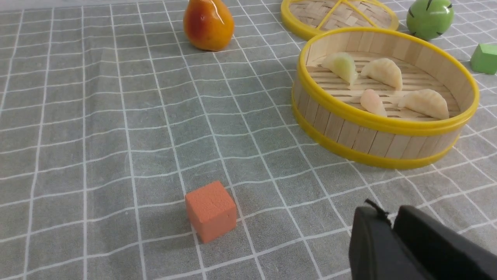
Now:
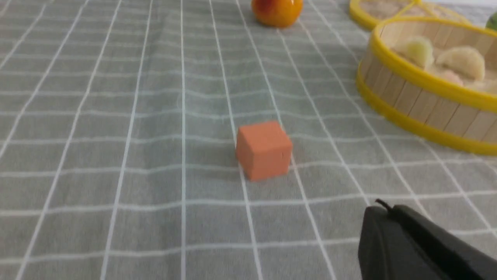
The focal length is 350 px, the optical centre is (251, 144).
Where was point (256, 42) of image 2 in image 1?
[194, 73]
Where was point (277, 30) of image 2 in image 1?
[213, 54]
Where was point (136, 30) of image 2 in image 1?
[72, 80]
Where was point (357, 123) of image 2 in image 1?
[295, 155]
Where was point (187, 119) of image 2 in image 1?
[137, 186]
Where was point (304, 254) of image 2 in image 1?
out of view
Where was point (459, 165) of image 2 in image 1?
[383, 185]
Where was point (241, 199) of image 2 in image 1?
[197, 267]
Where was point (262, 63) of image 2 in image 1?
[202, 99]
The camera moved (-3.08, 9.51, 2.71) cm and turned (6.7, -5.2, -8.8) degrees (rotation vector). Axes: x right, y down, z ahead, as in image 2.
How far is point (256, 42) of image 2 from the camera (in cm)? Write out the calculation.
Same point in image 1: (194, 73)
Lens distortion: small
Without the rotation = (194, 73) rotated by (-6.7, 5.2, 8.8) degrees = (235, 110)
Shift in y = 110 - 42 = 68 px
Pixels from centre = 110 - 144 = -34 px
Depth = (focal length * move down - pixels from centre * move ahead) / shift = (350 * 9.51 - (-34) * 2.71) / 68 = (3328.5 - (-92.14)) / 68 = 3420.64 / 68 = 50.3 cm
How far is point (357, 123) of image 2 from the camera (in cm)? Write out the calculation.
Same point in image 1: (295, 155)
Lens distortion: small
Without the rotation = (295, 155) rotated by (-6.7, 5.2, 8.8) degrees = (323, 206)
Shift in y = 206 - 123 = 83 px
Pixels from centre = 206 - 144 = 62 px
Depth = (focal length * move down - pixels from centre * move ahead) / shift = (350 * 9.51 - 62 * 2.71) / 83 = (3328.5 - 168.02) / 83 = 3160.48 / 83 = 38.1 cm
